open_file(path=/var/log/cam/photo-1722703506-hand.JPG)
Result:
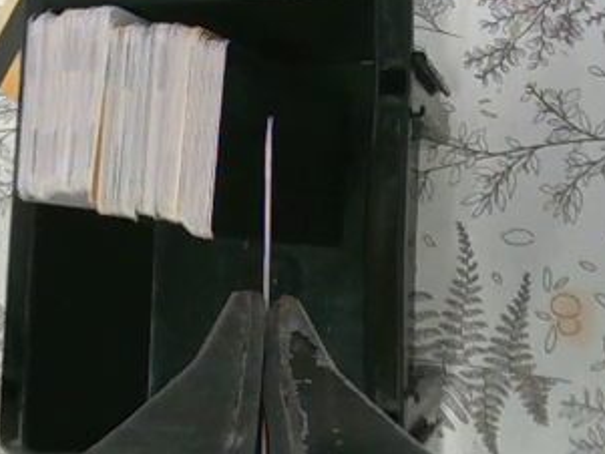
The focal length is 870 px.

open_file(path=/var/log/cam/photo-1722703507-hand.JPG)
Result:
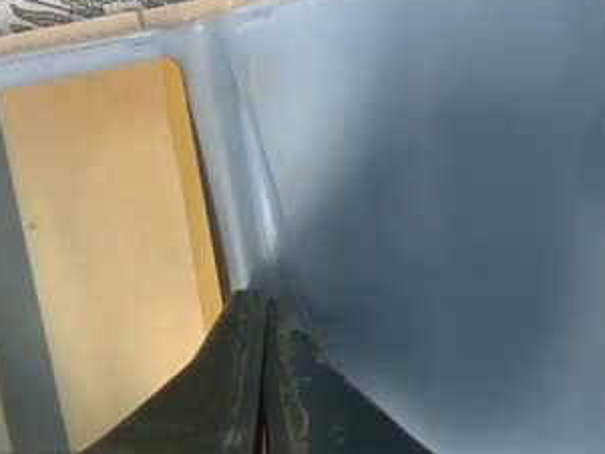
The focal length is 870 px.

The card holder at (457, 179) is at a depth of 13.5 centimetres.
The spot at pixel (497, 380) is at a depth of 13.9 centimetres.
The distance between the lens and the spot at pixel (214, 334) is 12.1 centimetres.
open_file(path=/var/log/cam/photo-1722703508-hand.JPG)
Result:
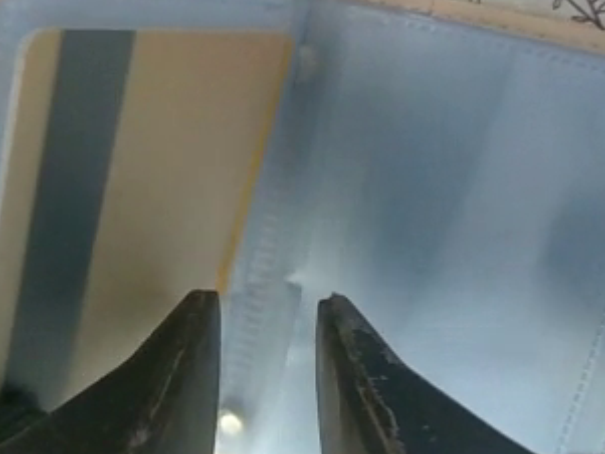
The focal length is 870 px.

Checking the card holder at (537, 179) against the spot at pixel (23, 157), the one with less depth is the spot at pixel (23, 157).
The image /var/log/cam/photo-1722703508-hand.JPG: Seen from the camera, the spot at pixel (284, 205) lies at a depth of 16.5 centimetres.
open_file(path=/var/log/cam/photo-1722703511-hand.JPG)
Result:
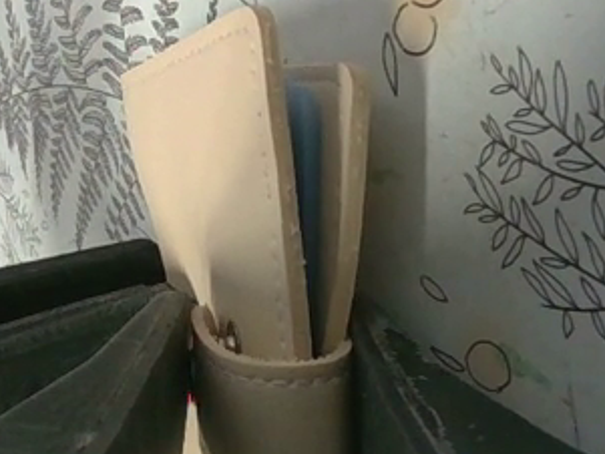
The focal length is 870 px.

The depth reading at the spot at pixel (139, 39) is 20.3 centimetres.
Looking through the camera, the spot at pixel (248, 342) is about 13.9 centimetres away.
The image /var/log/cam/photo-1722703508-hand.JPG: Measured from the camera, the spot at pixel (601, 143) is 14.3 centimetres away.
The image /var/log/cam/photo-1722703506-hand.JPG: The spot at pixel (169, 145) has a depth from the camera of 23.6 centimetres.
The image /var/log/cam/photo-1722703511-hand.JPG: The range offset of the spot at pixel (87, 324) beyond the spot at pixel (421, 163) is 2.7 centimetres.
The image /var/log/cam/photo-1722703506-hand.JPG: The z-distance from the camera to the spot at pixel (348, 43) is 27.2 centimetres.
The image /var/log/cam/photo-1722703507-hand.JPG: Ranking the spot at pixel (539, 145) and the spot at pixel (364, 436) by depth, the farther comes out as the spot at pixel (539, 145).
